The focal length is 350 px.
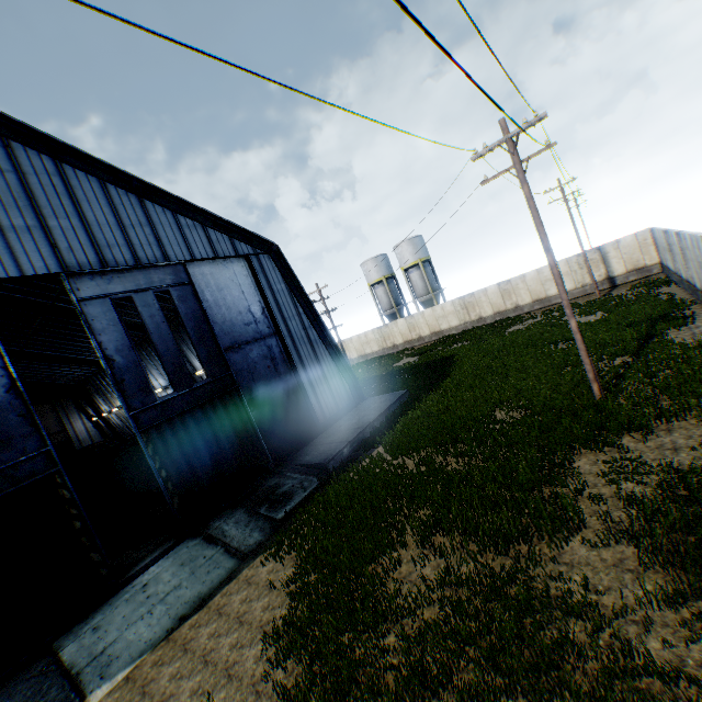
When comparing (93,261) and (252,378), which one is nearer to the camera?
(93,261)

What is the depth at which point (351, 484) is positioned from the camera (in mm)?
13008

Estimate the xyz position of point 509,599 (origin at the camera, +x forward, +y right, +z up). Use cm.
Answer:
(642, 290, -455)

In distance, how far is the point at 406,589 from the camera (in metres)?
7.67

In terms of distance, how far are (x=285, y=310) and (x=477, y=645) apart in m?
17.1

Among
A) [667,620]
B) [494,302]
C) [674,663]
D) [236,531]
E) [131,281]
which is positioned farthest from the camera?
[494,302]

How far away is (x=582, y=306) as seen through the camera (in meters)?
26.7

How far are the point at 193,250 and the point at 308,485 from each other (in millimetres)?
11987

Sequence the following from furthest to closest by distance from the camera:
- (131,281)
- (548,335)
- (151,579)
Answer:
(548,335) > (131,281) > (151,579)

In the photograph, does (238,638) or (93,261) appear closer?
(238,638)

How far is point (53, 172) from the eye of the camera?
13.1 m

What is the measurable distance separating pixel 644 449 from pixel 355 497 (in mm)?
8118

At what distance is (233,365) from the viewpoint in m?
16.7

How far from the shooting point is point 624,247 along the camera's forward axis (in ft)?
94.5

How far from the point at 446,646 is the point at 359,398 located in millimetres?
17451

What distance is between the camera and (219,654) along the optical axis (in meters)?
7.98

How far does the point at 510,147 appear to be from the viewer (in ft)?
36.6

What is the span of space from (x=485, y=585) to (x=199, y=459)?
11526mm

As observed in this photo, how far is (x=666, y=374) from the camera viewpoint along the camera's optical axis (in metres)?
11.8

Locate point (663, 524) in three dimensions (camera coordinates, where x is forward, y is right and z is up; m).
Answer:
(6.12, 5.45, -3.03)

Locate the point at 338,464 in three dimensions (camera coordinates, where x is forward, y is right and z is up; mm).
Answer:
(15508, -557, -5016)

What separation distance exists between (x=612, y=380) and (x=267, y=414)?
583 inches
